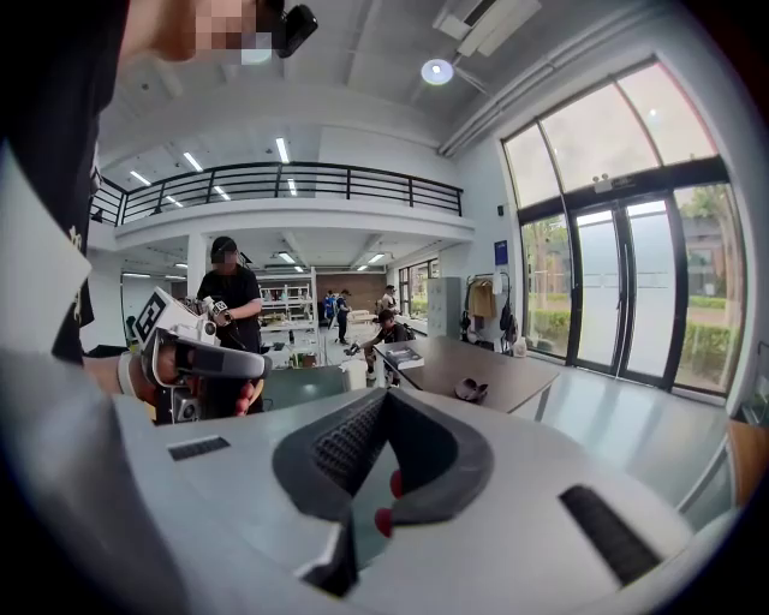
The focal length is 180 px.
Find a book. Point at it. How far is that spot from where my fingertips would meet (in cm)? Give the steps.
Where the fingertips would meet: at (375, 387), depth: about 10.7 cm
Book: at (406, 357), depth: about 120.5 cm
Ahead = object depth - fingertip depth = 120.5 - 10.7 = 109.8 cm
Right of the fingertips: about 14.6 cm
Down from the fingertips: about 32.5 cm
Straight-line distance = sqrt(ahead^2 + right^2 + down^2) = sqrt(109.8^2 + 14.6^2 + 32.5^2) = 115.4 cm
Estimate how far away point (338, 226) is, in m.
2.863
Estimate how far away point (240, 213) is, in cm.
233.8
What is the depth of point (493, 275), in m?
3.121
